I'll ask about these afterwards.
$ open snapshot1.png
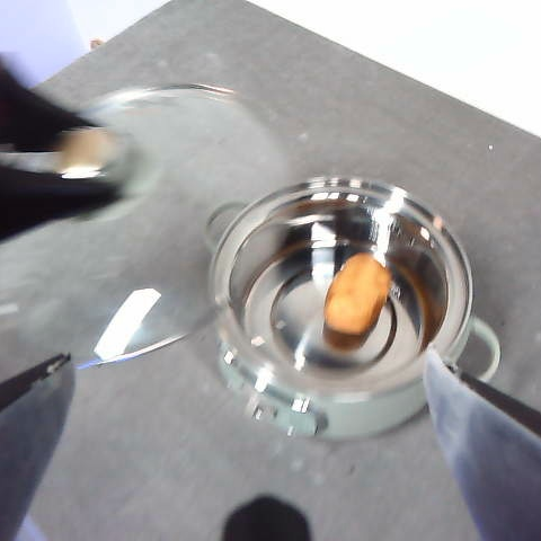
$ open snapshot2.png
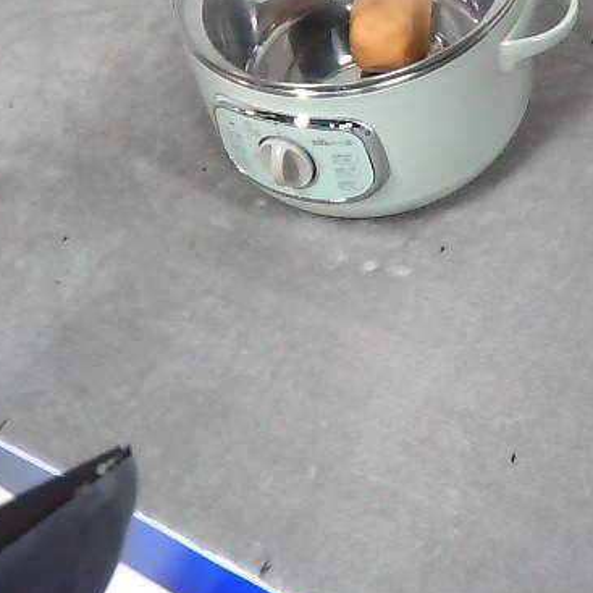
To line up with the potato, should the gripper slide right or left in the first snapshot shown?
right
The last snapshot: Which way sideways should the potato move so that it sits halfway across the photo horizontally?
left
